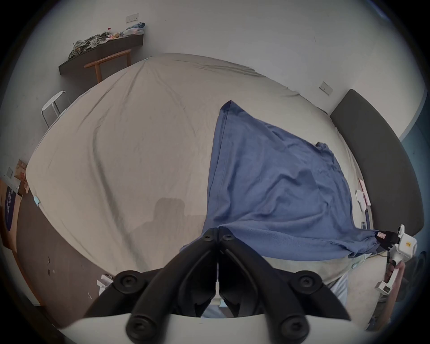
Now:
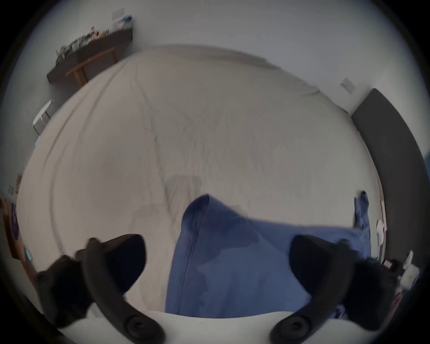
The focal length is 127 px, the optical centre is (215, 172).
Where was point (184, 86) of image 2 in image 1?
[196, 85]
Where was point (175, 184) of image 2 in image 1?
[200, 127]
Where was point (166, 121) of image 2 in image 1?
[190, 102]
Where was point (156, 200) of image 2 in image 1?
[190, 133]
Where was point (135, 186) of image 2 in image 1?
[176, 127]
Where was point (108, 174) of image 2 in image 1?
[156, 122]
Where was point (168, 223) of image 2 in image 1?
[197, 142]
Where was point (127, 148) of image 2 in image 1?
[168, 111]
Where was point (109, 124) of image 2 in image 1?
[149, 100]
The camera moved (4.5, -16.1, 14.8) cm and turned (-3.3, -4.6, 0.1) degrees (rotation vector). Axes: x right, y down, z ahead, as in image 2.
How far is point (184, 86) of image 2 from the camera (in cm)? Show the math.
Same point in image 1: (196, 85)
Lens distortion: too large to triangulate
Depth ≈ 31.3 cm
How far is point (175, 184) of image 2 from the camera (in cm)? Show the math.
Same point in image 1: (200, 127)
Lens distortion: small
Without the rotation = (200, 127) rotated by (3.3, 4.6, -0.1) degrees = (210, 119)
Shift in y = 119 − 184 = -65 px
Pixels from centre = 119 − 172 = -53 px
Depth = (focal length × move down − pixels from centre × move ahead) ÷ shift = (127 × (-16.1) − (-53) × 14.8) ÷ (-65) = (-2044.7 − (-784.4)) ÷ (-65) = -1260.3 ÷ (-65) = 19.4 cm
